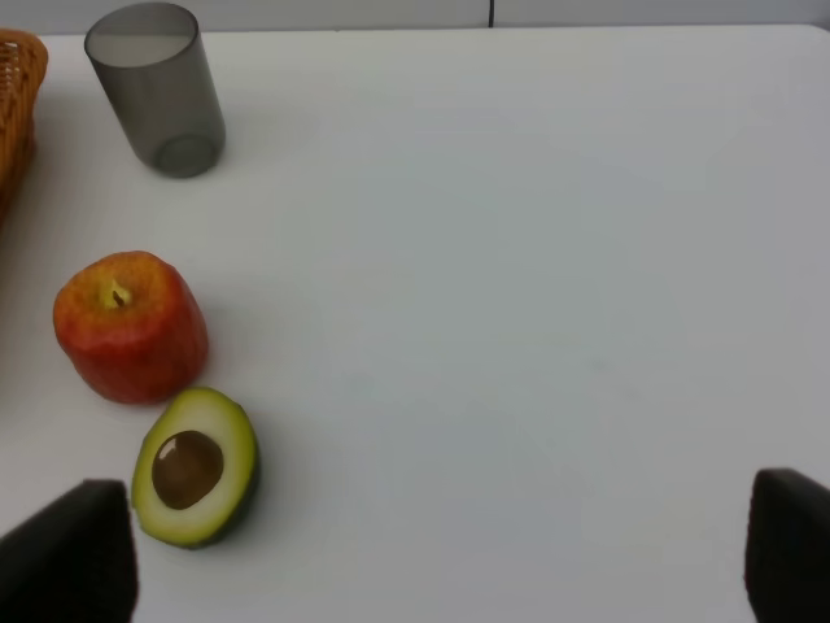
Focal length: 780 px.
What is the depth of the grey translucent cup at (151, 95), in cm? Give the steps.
Actual size ~ 6.7 cm
Opposite edges: (116, 112), (208, 68)
Size in the image = sqrt((208 - 116)**2 + (112 - 68)**2) = 102 px
Depth = focal length * actual size / size in the image = 780 * 6.7 / 102 = 51.2 cm
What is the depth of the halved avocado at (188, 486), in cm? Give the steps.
Actual size ~ 7.6 cm
Opposite edges: (163, 542), (230, 398)
Size in the image = sqrt((230 - 163)**2 + (542 - 398)**2) = 159 px
Depth = focal length * actual size / size in the image = 780 * 7.6 / 159 = 37.3 cm
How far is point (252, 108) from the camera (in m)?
0.61
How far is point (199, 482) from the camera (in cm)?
36.7
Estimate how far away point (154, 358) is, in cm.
40.5
